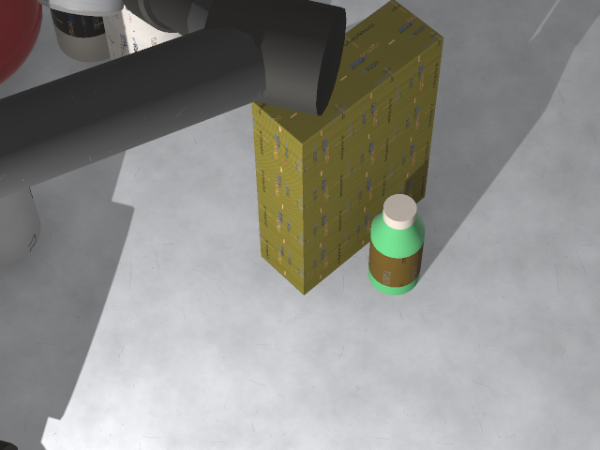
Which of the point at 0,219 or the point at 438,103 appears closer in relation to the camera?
the point at 0,219

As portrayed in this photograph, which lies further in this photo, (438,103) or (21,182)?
(438,103)

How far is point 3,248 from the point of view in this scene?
1.305 m

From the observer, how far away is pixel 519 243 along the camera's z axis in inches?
52.93

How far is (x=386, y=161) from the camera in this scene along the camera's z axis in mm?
1252

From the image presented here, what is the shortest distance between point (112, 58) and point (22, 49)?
9.0 cm

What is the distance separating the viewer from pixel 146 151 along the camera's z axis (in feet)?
4.623

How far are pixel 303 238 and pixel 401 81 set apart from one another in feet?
0.557

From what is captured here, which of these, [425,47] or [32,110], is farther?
[425,47]

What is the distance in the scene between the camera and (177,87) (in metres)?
0.807

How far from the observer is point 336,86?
114.2 centimetres

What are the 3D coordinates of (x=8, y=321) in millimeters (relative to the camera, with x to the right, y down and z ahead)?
(-276, 91, 1302)

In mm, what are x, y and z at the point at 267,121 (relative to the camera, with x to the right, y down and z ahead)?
(-27, -86, 1134)

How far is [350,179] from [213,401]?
0.239m

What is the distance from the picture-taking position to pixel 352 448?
1.228m

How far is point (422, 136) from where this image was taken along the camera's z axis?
4.178ft

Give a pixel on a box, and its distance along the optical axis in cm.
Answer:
[348,148], 117.6 cm

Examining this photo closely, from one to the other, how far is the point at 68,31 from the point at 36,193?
18.2 centimetres
